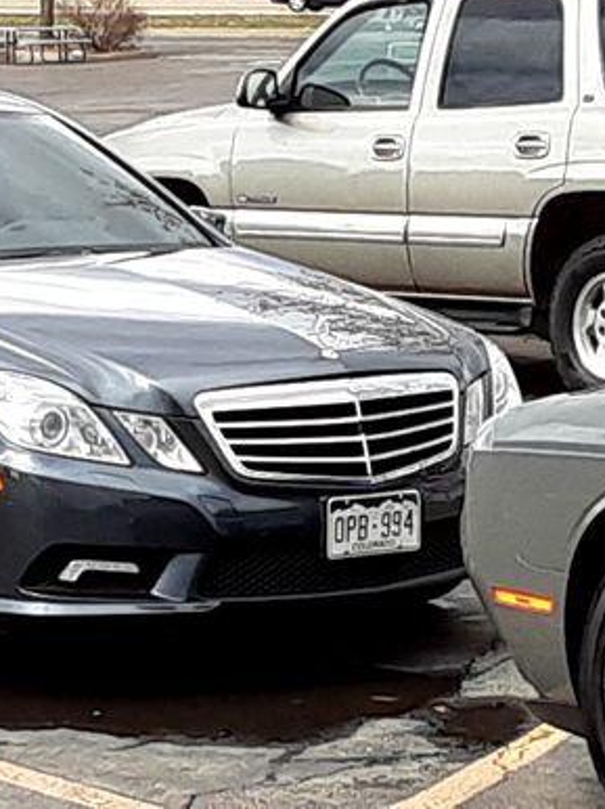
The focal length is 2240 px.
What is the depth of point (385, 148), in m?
11.078
